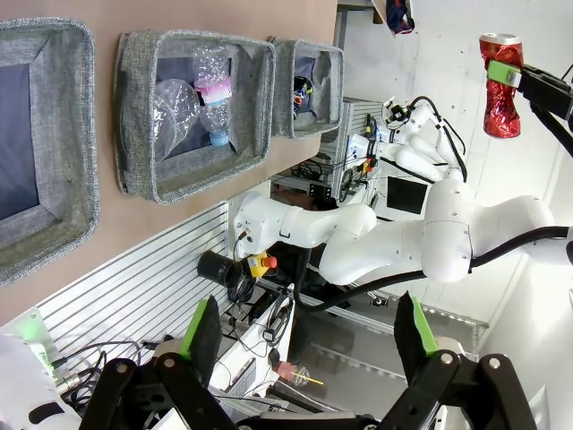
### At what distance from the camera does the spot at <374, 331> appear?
3.504 metres.

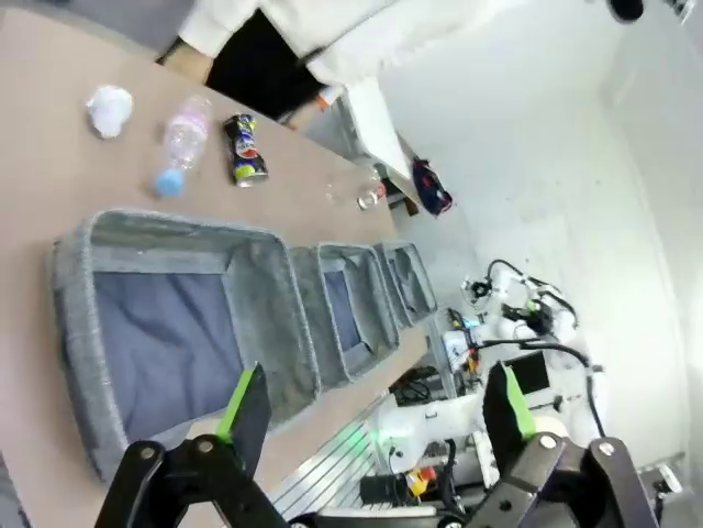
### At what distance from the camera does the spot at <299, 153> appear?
0.817 metres.

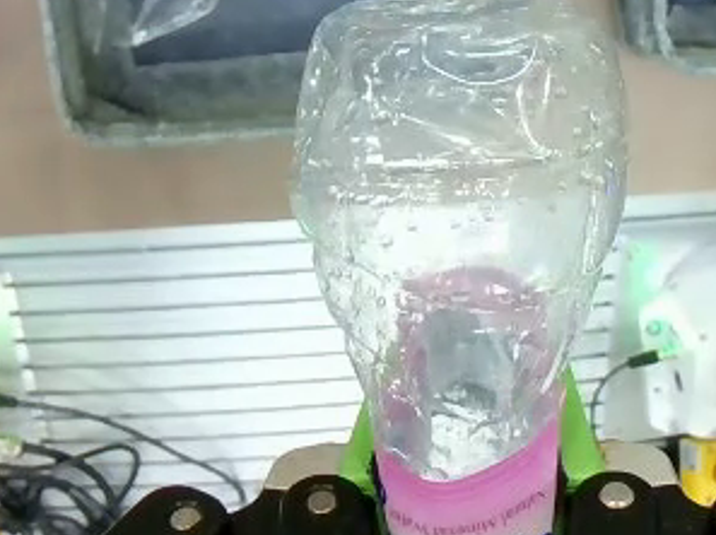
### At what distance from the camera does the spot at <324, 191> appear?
0.099 metres.

